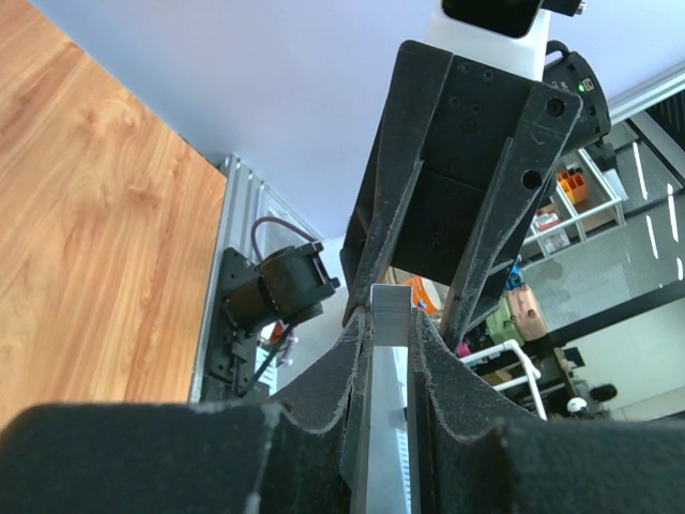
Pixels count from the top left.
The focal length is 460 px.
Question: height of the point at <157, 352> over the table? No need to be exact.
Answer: It's 0 inches up.

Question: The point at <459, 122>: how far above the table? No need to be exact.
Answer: Its height is 15 inches.

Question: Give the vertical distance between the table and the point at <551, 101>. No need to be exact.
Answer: Its height is 16 inches.

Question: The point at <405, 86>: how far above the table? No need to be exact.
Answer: It's 15 inches up.

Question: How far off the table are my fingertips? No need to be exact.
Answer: The drop is 13 inches.

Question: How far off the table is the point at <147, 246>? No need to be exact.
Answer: It's 0 inches up.

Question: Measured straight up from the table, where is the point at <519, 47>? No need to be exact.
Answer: It's 16 inches up.

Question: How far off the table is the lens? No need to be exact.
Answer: It's 15 inches up.

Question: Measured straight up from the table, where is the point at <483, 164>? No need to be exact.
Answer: It's 15 inches up.

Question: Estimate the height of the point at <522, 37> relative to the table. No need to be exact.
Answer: It's 17 inches up.

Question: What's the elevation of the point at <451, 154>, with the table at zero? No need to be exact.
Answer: Its height is 15 inches.

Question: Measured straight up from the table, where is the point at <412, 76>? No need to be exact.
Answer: It's 15 inches up.

